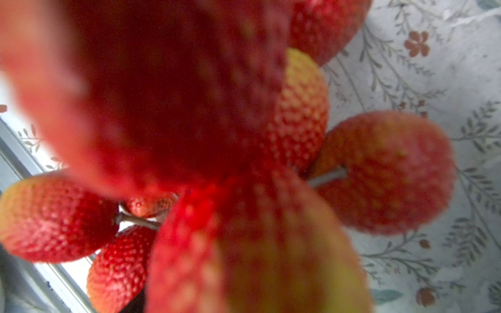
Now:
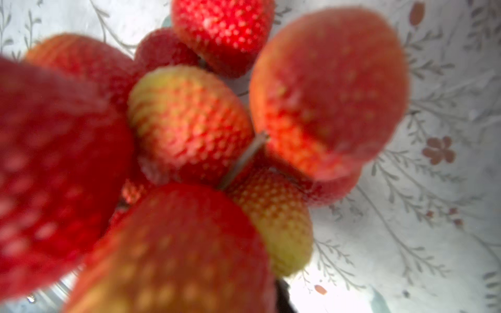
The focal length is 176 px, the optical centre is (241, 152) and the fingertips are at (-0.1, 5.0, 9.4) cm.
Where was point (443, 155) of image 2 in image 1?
[421, 49]
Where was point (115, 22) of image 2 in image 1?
out of view
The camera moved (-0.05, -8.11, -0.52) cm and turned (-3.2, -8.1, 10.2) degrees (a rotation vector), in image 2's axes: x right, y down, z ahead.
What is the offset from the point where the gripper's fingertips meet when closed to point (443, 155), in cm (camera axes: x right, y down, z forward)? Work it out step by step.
In image 1: (421, 49)
Lens distortion: small
Corrected for the turn = (421, 49) rotated by (3.2, 8.1, -10.2) degrees = (463, -25)
Parallax in y = -25 - 155 = -180 px
Pixels from centre = -25 - 152 = -177 px
Depth = (focal length * move down - pixels from centre * move ahead) / parallax = (176 * (-8.11) - (-177) * (-0.52)) / (-180) = (-1427.36 - 92.04) / (-180) = -1519.4 / (-180) = 8.4 cm
Right of the camera = (x - centre x) * depth / focal length = (443 - 241) * 8.4 / 176 = 9.6 cm
Down from the camera = (y - centre y) * depth / focal length = (155 - 152) * 8.4 / 176 = 0.1 cm
From the fingertips = (right, down, depth) - fingertips = (9.6, 0.1, 8.4) - (-0.1, 5.0, 9.4) = (9.7, -4.9, -1.0) cm
If I closed now, would that point be between the fingertips? no
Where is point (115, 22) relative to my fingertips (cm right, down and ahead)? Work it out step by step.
In image 1: out of view, so can't triangulate
Depth by eye ~ 11.5 cm
Right of the camera ~ -8.2 cm
Down from the camera ~ -8.0 cm
From the fingertips = (right, down, depth) - fingertips = (-8.2, -8.0, 11.5) - (-0.1, 5.0, 9.4) = (-8.1, -13.0, 2.1) cm
If I closed now, would that point be between the fingertips? no
